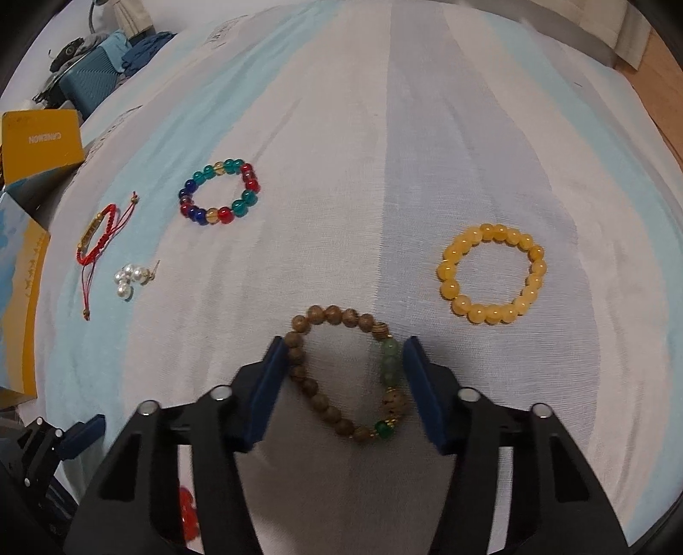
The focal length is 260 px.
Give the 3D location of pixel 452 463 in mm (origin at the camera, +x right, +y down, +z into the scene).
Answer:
(49, 88, 94)

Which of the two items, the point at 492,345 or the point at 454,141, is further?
the point at 454,141

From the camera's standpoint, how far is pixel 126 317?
12.8 cm

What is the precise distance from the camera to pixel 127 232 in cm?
15.6

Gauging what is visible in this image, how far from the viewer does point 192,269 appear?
0.459ft

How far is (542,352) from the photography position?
0.112 meters

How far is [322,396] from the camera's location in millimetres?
108

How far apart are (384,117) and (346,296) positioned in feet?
0.548

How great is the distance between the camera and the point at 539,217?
147 mm

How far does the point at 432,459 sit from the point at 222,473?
9.4cm

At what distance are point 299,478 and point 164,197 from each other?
0.714 ft

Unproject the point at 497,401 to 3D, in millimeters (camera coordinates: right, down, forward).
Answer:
(74, 61, 105)

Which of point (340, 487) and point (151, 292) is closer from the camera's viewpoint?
point (340, 487)

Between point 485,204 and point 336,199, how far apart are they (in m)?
0.097

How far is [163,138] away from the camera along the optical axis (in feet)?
0.717

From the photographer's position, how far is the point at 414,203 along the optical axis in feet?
0.499

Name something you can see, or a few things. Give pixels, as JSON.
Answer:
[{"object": "brown wooden bracelet", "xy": [337, 314]}, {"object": "yellow bead bracelet", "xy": [491, 274]}, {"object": "multicoloured bead bracelet", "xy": [220, 192]}]

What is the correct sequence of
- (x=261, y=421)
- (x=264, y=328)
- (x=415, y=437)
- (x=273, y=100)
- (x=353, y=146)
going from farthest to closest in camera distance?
(x=273, y=100) > (x=353, y=146) > (x=264, y=328) > (x=415, y=437) > (x=261, y=421)
